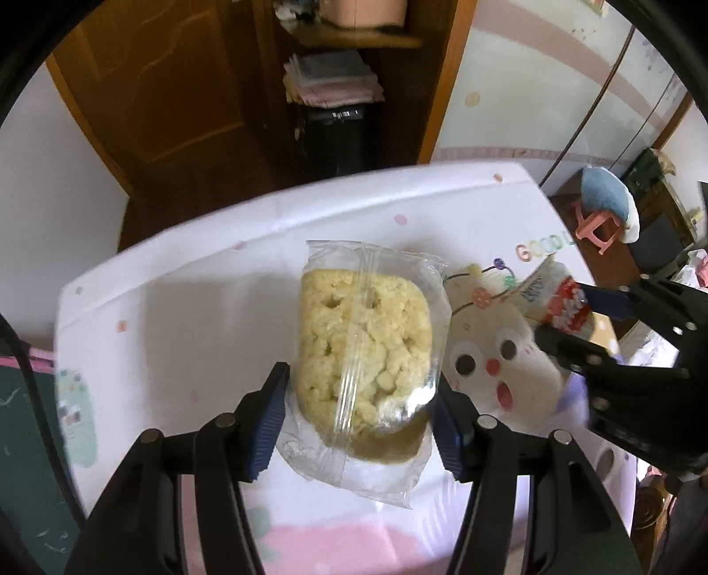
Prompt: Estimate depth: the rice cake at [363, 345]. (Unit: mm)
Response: 93mm

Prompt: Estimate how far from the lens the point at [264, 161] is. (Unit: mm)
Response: 1151mm

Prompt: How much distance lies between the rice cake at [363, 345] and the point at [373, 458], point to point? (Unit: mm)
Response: 44mm

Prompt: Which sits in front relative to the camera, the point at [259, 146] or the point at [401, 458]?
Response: the point at [401, 458]

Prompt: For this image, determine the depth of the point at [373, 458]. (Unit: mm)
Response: 89mm

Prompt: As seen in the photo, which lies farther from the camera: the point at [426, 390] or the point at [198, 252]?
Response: the point at [198, 252]

